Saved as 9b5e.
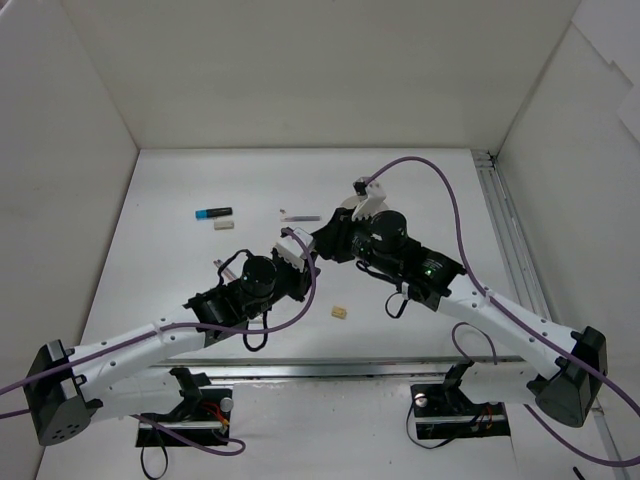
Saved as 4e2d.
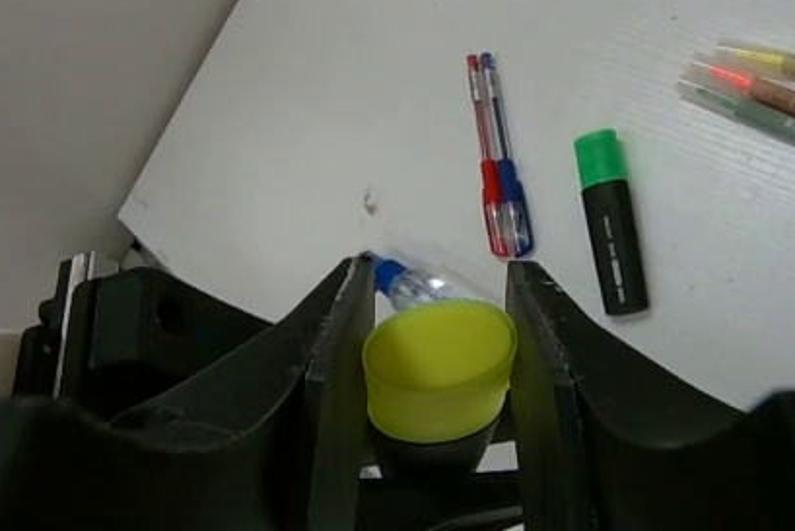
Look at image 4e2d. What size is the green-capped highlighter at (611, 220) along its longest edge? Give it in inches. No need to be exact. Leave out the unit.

4

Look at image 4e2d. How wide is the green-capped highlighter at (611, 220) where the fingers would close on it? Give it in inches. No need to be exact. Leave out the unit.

1

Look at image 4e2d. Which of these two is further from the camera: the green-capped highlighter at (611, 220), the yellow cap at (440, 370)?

green-capped highlighter

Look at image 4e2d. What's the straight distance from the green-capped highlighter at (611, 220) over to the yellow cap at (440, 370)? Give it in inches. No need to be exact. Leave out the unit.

13

